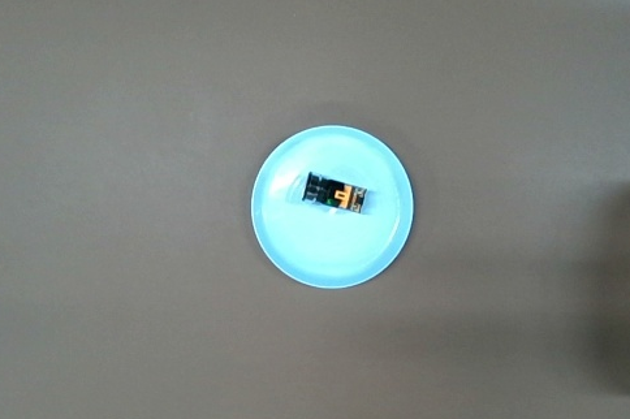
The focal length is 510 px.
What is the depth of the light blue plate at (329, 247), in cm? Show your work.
Real span ≈ 18.5 cm
Edges: (332, 126), (332, 288)
Span in pixels = 288 - 126 = 162 px
Distance = focal length · real span / span in pixels = 510 · 18.5 / 162 = 58.2 cm
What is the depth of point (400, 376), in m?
0.617
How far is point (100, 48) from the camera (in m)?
0.586
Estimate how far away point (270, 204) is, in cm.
58.8
